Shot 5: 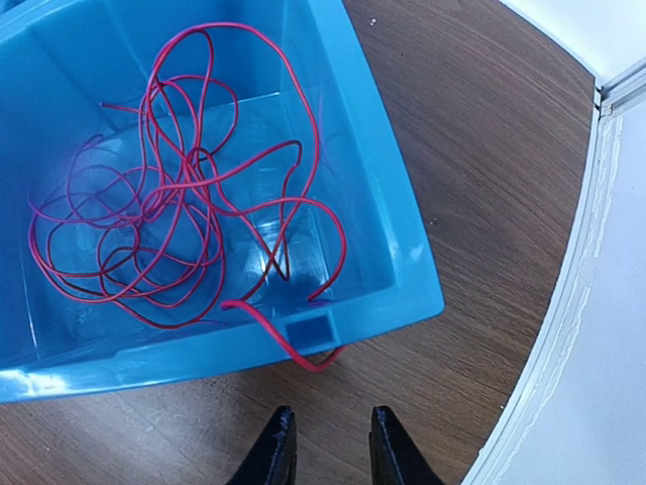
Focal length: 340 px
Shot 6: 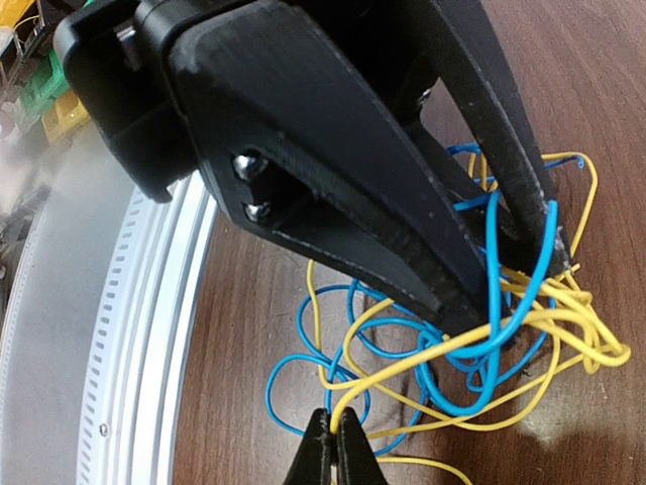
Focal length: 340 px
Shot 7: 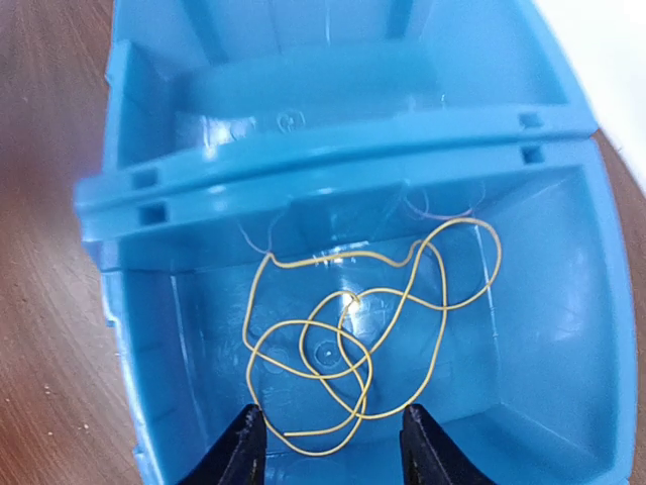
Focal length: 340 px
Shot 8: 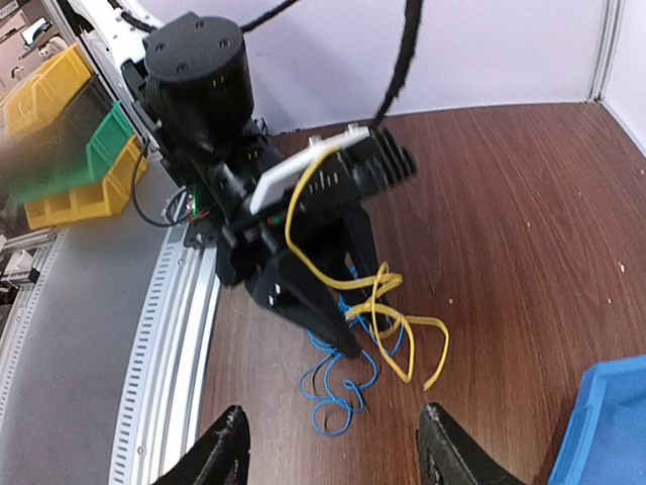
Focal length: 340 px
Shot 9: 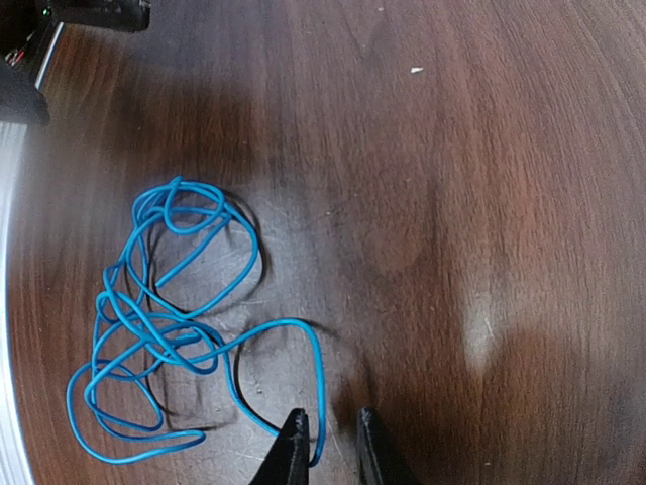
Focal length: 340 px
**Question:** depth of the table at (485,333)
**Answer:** 0.096 metres

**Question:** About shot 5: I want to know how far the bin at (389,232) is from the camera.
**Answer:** 0.088 metres

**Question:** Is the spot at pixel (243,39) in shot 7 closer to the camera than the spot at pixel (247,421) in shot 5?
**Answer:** no

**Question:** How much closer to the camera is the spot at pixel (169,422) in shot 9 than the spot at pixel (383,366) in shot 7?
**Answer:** 0.080 metres

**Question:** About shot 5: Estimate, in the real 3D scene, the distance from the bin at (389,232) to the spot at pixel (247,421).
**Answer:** 0.155 metres

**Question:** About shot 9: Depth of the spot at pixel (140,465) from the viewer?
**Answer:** 0.121 metres

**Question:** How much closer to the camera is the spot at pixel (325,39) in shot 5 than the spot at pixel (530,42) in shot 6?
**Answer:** 0.067 metres

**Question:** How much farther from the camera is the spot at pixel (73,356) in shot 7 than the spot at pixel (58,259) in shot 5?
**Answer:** 0.027 metres

